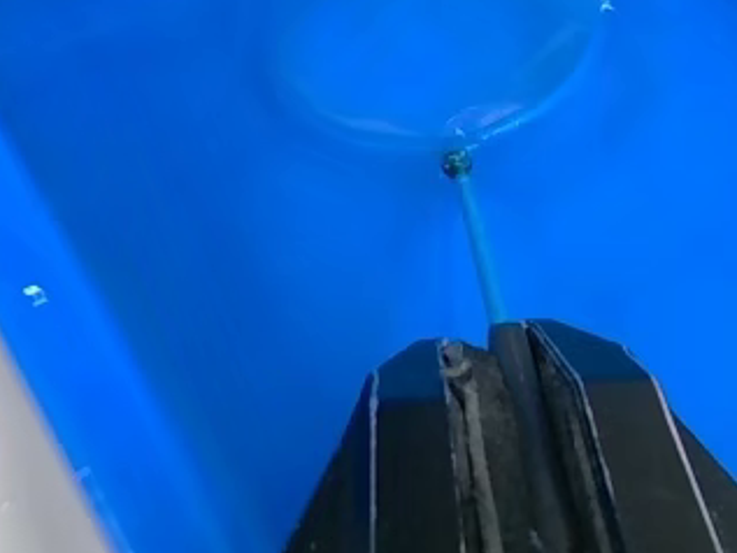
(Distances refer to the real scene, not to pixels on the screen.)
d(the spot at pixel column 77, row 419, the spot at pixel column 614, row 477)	5 cm.
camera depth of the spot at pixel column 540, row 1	19 cm.
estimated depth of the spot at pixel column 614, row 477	6 cm.
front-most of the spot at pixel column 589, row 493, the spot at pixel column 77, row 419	The spot at pixel column 589, row 493.
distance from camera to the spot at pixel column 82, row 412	9 cm.
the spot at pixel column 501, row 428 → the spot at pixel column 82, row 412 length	4 cm.
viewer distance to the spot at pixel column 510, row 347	8 cm.
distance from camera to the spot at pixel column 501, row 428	7 cm.
